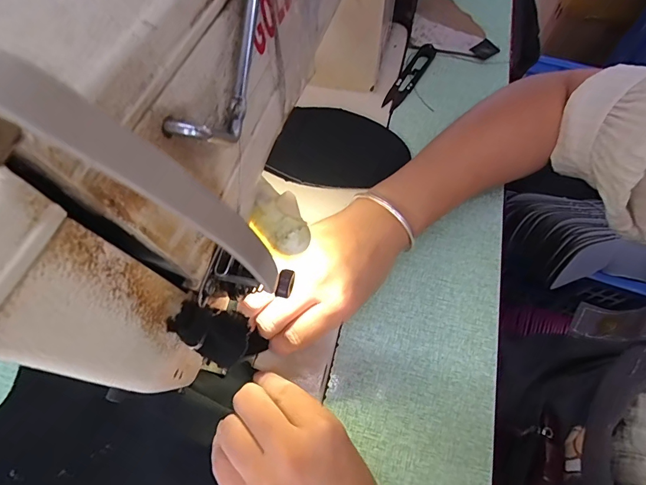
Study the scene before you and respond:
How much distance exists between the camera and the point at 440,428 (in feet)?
0.854

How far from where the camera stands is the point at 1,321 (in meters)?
0.085

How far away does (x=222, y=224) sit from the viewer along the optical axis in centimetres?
8.7

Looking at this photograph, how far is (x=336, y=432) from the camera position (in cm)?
20.3

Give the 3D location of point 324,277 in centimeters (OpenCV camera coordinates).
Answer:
(0.1, 2.1, 23.3)

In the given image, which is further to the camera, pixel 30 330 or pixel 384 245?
pixel 384 245

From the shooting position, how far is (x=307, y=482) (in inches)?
7.48

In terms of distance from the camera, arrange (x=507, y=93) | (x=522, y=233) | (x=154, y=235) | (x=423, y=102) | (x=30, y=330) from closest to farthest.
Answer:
(x=30, y=330) < (x=154, y=235) < (x=507, y=93) < (x=423, y=102) < (x=522, y=233)

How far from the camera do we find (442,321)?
292 millimetres

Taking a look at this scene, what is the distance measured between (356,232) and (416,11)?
0.337m

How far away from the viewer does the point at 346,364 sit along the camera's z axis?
0.281 meters

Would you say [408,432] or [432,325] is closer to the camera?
[408,432]

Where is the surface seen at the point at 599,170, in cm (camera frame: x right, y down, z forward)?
(19.4, -5.0, 26.5)

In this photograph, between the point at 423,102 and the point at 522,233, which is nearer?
the point at 423,102

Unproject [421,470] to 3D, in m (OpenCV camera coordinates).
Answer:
(0.064, 0.148, 0.250)

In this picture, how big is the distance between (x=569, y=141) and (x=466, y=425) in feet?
0.728

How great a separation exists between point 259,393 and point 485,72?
38.7cm

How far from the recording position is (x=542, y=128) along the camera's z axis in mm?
295

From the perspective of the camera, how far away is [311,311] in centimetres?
23.8

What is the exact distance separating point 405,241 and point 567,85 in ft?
0.590

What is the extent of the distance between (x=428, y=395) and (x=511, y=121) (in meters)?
0.218

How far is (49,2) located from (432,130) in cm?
32.9

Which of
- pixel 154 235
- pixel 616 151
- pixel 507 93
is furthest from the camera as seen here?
pixel 507 93
